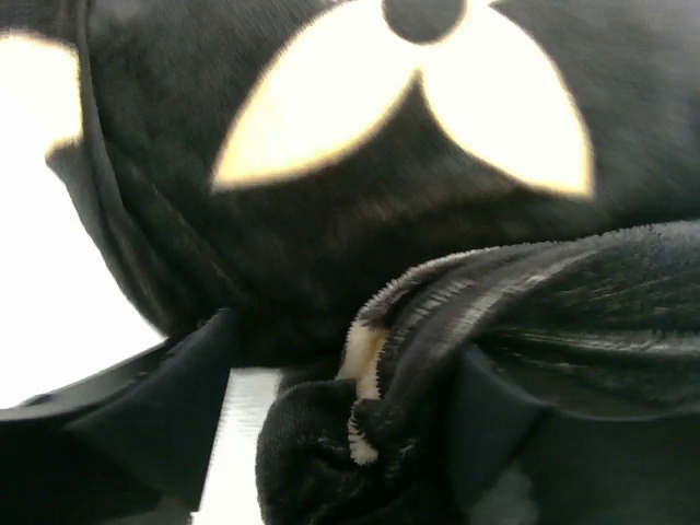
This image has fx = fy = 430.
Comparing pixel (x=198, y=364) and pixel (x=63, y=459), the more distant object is pixel (x=198, y=364).
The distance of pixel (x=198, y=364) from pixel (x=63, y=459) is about 4.8 cm.
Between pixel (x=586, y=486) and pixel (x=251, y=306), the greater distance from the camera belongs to pixel (x=251, y=306).
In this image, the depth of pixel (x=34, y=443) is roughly 4.3 cm.
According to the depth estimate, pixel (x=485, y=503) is 6.0 cm from the camera.
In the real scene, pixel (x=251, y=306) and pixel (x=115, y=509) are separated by 8.1 cm, point to point.
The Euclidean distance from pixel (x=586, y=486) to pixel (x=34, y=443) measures 5.2 cm.
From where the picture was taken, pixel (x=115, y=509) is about 5.6 cm away.
